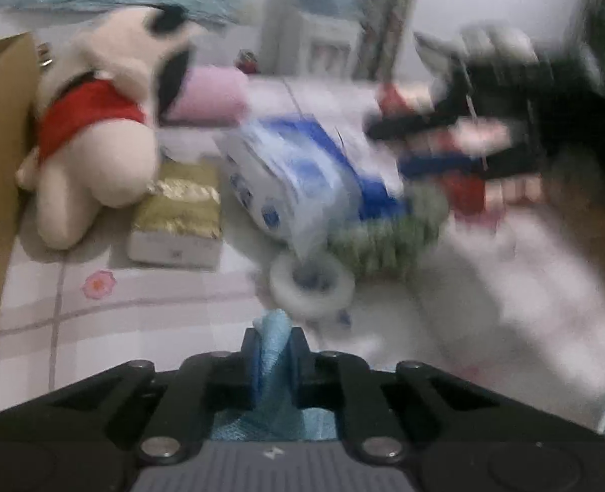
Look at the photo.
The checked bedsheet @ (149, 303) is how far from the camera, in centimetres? 18.3 centimetres
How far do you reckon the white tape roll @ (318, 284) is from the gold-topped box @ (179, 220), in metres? 0.084 metres
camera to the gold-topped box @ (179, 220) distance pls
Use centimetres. 19.0 centimetres
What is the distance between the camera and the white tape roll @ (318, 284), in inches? 8.3 inches
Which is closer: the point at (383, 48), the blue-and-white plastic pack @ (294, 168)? The blue-and-white plastic pack @ (294, 168)
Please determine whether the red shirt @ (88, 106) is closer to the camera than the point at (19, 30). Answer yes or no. Yes
